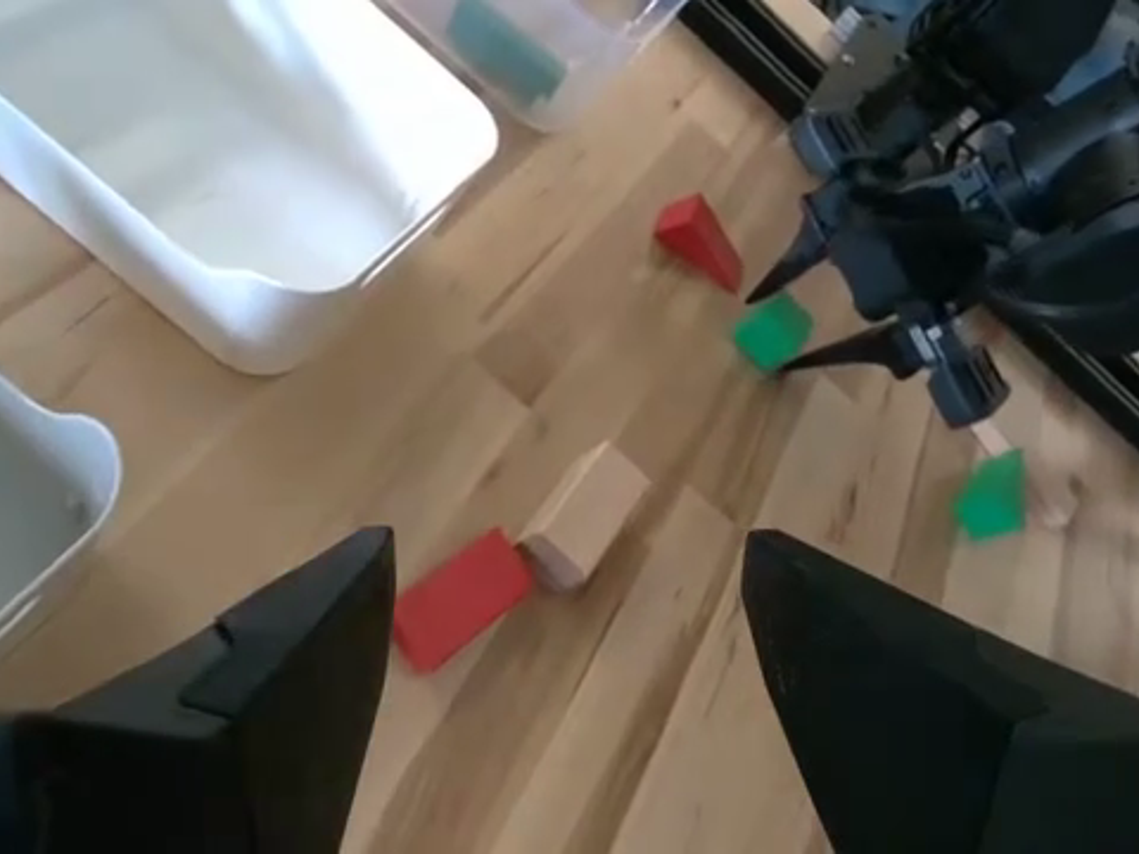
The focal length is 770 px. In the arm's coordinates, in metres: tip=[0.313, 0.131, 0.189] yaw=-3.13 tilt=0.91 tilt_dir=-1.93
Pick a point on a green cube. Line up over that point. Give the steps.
Green cube: at (774, 335)
Going straight down, the gripper lands at: (300, 729)
Gap right in the image ~ 0.247 m
Gap up in the image ~ 0.230 m
Image right, in the arm's axes = (cos(yaw), sin(yaw)) = (cos(-3.13), sin(-3.13)) = (-1.000, -0.012)
Image up, in the arm's axes = (-sin(yaw), cos(yaw)) = (0.012, -1.000)
Move = gap right * image right + gap up * image up = 0.247 * (-1.000, -0.012) + 0.230 * (0.012, -1.000) = (-0.244, -0.233) m
Goal = tip + move = (0.313, 0.131) + (-0.244, -0.233) = (0.069, -0.102) m
Length of the move = sqrt((-0.244)**2 + (-0.233)**2) = 0.337 m
Lined up to begin with (within 0.02 m)? 0.337 >= 0.02, so no
